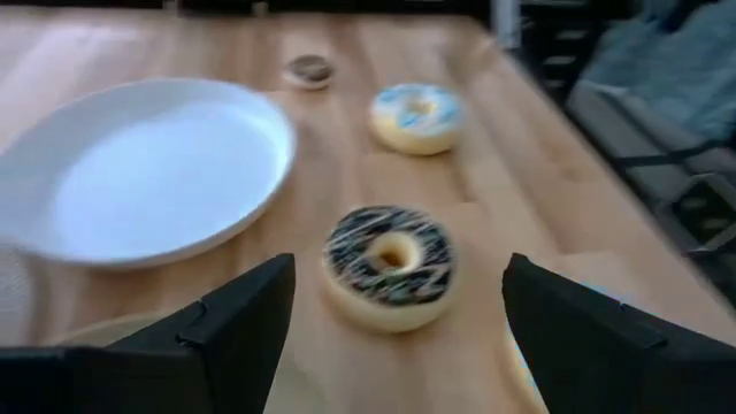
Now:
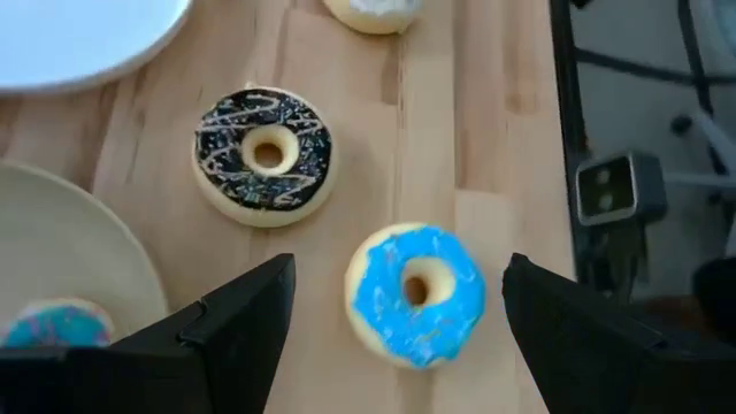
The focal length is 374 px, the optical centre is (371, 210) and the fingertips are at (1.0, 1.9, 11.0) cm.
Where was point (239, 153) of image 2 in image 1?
[368, 262]
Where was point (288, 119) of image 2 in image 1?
[399, 224]
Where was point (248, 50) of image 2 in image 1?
[337, 190]
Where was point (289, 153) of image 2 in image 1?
[411, 253]
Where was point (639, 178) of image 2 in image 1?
[729, 194]
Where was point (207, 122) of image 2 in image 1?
[333, 242]
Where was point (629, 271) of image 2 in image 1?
out of view
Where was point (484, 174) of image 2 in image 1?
[578, 237]
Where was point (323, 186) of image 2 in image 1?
[454, 273]
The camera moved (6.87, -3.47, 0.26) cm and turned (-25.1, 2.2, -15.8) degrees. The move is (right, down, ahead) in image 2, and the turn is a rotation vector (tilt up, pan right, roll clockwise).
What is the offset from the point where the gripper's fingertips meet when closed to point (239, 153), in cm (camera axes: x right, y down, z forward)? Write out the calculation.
Same point in image 1: (368, 262)
Lens distortion: small
With the camera's turn undone = (368, 262) rotated by (25.1, -2.2, 15.8) degrees = (362, 91)
Shift in x = 362 - 239 = 123 px
Pixels from centre = 362 - 371 = -9 px
Depth = (focal length * move right - pixels from centre * move ahead) / shift = (374 * 6.87 - (-9) * 0.26) / 123 = (2569.38 - (-2.34)) / 123 = 2571.72 / 123 = 20.9 cm
Right of the camera = (x - centre x) * depth / focal length = (239 - 371) * 20.9 / 374 = -7.4 cm
Down from the camera = (y - centre y) * depth / focal length = (153 - 210) * 20.9 / 374 = -3.2 cm
Offset = (right, down, depth) - fingertips = (-7.4, -3.2, 20.9) - (1.0, 1.9, 11.0) = (-8.4, -5.1, 9.9) cm
Would the fingertips close on that exact spot? no
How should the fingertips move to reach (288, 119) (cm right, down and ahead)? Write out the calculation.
Same point in image 1: (399, 224)
Lens distortion: small
With the camera's turn undone = (399, 224) rotated by (25.1, -2.2, 15.8) degrees = (405, 60)
Shift in x = 405 - 288 = 117 px
Pixels from centre = 405 - 371 = 34 px
Depth = (focal length * move right - pixels from centre * move ahead) / shift = (374 * 6.87 - 34 * 0.26) / 117 = (2569.38 - 8.84) / 117 = 2560.54 / 117 = 21.9 cm
Right of the camera = (x - centre x) * depth / focal length = (288 - 371) * 21.9 / 374 = -4.9 cm
Down from the camera = (y - centre y) * depth / focal length = (119 - 210) * 21.9 / 374 = -5.3 cm
Offset = (right, down, depth) - fingertips = (-4.9, -5.3, 21.9) - (1.0, 1.9, 11.0) = (-5.9, -7.2, 10.9) cm
Would the fingertips close on that exact spot? no
